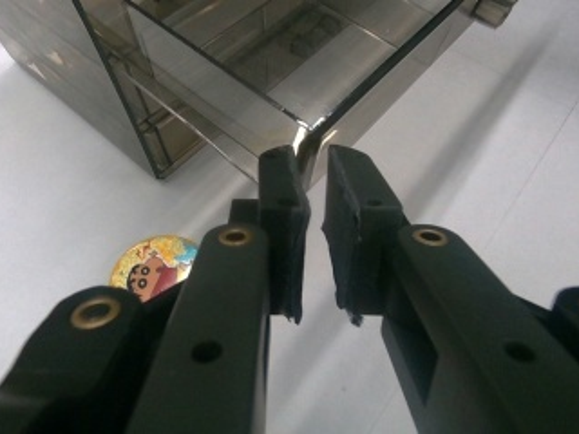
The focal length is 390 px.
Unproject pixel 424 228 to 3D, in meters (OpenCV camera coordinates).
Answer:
(0.027, 0.002, 0.081)

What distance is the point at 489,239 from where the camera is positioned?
7.21 inches

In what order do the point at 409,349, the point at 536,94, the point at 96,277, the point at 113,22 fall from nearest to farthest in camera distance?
the point at 409,349
the point at 113,22
the point at 96,277
the point at 536,94

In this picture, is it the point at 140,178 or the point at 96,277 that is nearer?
the point at 96,277

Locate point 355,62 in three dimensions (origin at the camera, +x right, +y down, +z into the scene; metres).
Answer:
(0.040, -0.093, 0.236)

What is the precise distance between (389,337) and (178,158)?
14.1cm

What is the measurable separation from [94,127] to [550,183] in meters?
0.236

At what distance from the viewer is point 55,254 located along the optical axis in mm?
173

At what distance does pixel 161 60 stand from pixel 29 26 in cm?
8.4

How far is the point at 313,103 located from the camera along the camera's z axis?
21.9 centimetres

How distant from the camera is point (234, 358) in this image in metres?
0.051

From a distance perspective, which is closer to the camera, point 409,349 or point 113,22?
point 409,349

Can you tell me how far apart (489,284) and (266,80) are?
18.5cm

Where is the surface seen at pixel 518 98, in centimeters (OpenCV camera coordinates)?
(13.2, -6.8, 22.7)

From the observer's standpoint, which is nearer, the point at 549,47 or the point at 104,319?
the point at 104,319

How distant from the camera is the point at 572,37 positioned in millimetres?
254

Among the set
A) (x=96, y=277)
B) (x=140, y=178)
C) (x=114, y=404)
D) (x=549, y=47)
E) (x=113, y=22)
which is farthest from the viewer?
(x=549, y=47)

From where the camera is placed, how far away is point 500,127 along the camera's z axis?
216 mm

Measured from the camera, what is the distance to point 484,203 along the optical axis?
0.632ft

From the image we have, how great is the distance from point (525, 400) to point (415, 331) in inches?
1.10

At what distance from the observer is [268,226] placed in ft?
0.270

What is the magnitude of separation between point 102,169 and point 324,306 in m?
0.129

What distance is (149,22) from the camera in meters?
0.108
